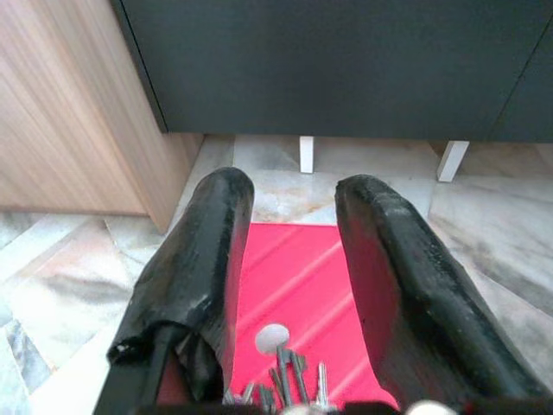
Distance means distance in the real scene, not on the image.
Straight-line distance, the spot at <208, 146> to the spot at <49, 290>: 615 millimeters.
The depth at the spot at <295, 308> is 331 millimeters.
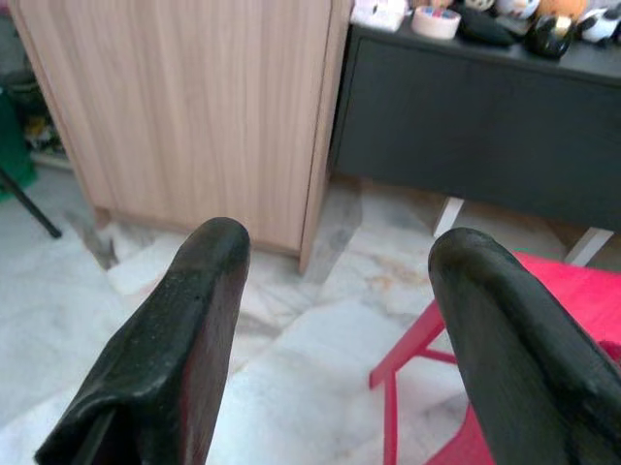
Straight-line distance, the spot at <201, 157> to the spot at <597, 215>: 926 millimeters.
The depth at the spot at <277, 41> is 636 millimeters.
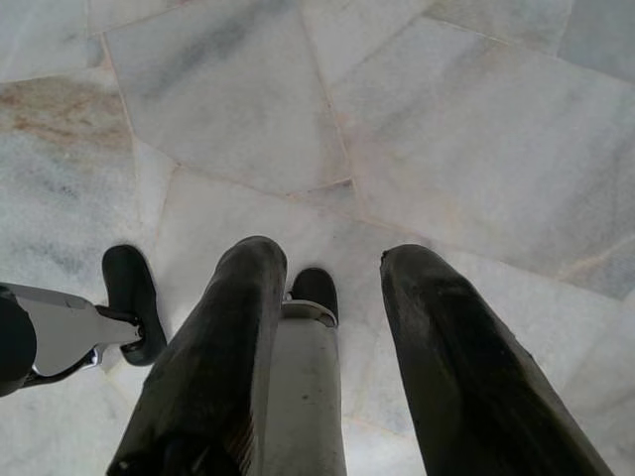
Straight-line distance, the spot at <397, 278> to the spot at <276, 222>: 570 millimeters.
The depth at the spot at <198, 254> is 654 millimeters.
